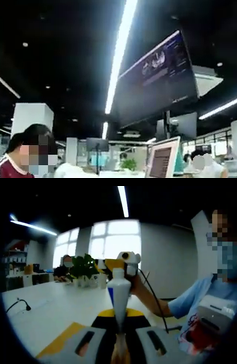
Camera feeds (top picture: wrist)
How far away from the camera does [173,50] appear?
0.76 meters

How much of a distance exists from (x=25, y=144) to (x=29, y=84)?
3.75 m

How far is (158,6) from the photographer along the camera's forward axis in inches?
82.34

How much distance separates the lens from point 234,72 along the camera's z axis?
3.02 metres

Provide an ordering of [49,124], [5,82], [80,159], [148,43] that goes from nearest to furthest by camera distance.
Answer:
[148,43] < [5,82] < [49,124] < [80,159]

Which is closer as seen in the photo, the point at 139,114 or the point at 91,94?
the point at 139,114

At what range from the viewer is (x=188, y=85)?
0.66 m

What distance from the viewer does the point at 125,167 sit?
3.11 m

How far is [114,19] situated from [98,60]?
3.301 feet

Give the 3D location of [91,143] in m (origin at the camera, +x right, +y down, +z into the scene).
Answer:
(-0.727, 1.409, 4.239)

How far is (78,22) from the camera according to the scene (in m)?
2.36

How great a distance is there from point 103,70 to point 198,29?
6.404ft

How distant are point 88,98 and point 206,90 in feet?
9.67

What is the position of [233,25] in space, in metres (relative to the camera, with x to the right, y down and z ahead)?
(1.687, -1.082, 2.044)

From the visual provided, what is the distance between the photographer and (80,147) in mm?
5619

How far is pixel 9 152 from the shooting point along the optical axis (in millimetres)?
700

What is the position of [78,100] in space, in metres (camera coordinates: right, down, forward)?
(-1.131, 0.297, 4.642)

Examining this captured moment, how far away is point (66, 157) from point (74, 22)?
15.197ft

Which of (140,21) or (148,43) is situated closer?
(140,21)

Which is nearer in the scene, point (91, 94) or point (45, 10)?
point (45, 10)

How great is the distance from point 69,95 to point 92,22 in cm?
251.3

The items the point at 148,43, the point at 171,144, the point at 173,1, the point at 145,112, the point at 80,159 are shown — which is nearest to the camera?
the point at 171,144

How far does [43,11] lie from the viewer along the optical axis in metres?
2.12
